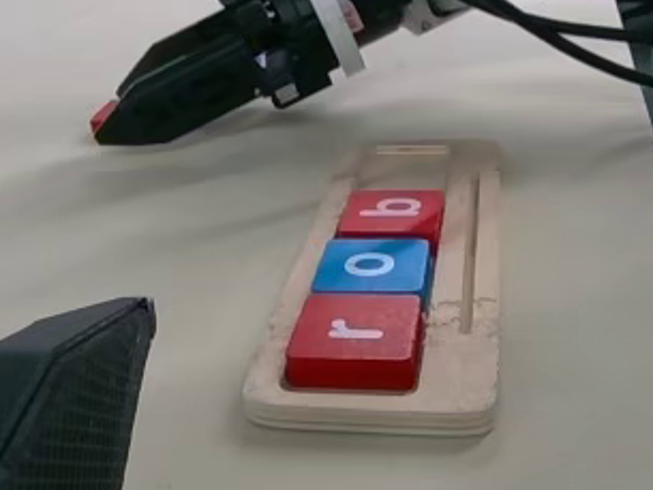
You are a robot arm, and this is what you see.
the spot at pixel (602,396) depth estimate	19.6 cm
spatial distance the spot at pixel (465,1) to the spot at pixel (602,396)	19.4 cm
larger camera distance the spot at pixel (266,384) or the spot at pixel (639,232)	The spot at pixel (639,232)
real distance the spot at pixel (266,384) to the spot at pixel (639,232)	13.5 cm
